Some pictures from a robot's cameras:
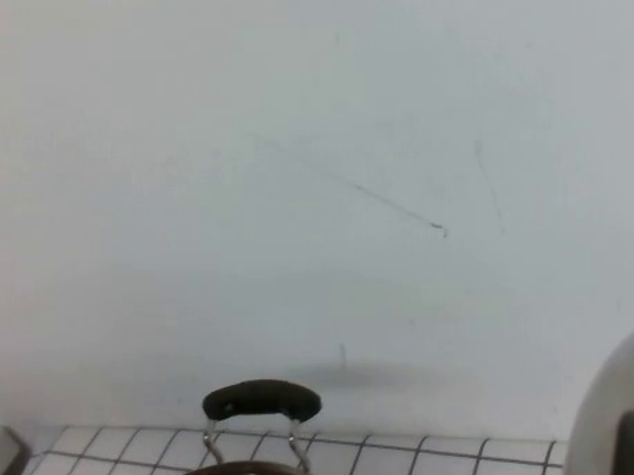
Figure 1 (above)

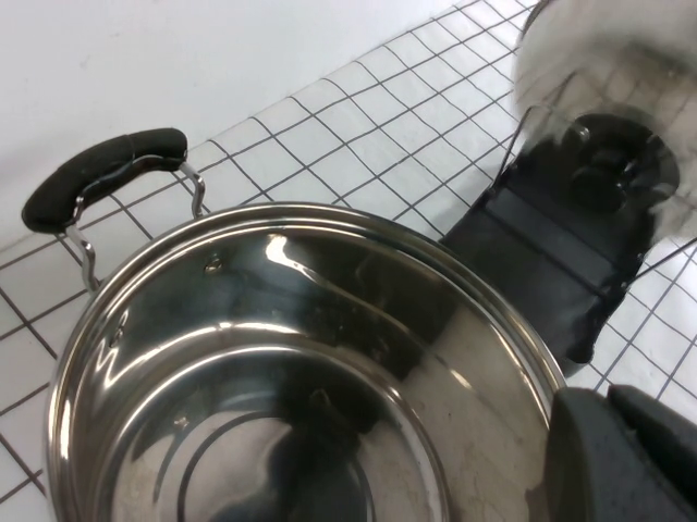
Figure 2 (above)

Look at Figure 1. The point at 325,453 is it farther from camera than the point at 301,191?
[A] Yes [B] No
A
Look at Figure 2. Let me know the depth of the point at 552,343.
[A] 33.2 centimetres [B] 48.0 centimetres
B
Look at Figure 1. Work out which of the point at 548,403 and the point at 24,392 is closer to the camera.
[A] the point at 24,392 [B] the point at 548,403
B
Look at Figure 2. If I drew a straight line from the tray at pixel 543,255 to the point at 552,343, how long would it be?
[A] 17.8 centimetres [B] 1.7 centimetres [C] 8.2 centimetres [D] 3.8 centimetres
C
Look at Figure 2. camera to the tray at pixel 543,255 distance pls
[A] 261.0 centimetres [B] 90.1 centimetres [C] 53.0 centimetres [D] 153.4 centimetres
C
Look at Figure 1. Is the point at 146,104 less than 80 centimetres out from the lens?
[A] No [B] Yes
B
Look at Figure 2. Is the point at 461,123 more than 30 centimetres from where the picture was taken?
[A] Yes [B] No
A
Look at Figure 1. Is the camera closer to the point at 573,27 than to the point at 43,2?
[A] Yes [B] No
A
